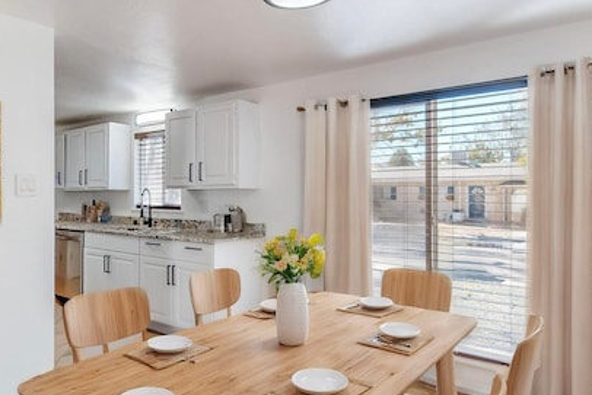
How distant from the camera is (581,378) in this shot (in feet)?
7.60

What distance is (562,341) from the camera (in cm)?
244

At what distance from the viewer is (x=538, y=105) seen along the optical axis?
8.43 ft

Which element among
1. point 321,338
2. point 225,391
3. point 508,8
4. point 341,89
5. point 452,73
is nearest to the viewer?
point 225,391

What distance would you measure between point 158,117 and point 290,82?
2.08 m

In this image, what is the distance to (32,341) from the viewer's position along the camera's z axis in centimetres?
267

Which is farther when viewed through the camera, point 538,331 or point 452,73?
point 452,73

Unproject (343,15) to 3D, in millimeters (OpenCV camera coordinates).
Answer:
(267, -1000, 2474)

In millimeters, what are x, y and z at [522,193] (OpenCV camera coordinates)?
(1417, -26, 2689)

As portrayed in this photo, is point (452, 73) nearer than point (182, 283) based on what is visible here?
Yes

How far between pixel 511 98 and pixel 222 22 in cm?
183

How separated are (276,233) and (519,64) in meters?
2.32

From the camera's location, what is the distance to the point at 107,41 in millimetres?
2984

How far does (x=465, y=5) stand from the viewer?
7.61ft

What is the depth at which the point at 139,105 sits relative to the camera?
5.01m

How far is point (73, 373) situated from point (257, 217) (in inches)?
109

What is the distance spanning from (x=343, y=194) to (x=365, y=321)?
5.08 feet

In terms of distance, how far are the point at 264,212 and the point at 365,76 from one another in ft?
4.91

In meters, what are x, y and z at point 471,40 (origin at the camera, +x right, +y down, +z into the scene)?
(1.13, -1.01, 2.82)

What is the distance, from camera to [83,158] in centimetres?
568

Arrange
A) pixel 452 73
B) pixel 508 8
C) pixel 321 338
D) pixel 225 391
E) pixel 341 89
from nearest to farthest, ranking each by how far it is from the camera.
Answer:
1. pixel 225 391
2. pixel 321 338
3. pixel 508 8
4. pixel 452 73
5. pixel 341 89

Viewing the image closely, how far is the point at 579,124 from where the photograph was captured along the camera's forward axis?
2.38m
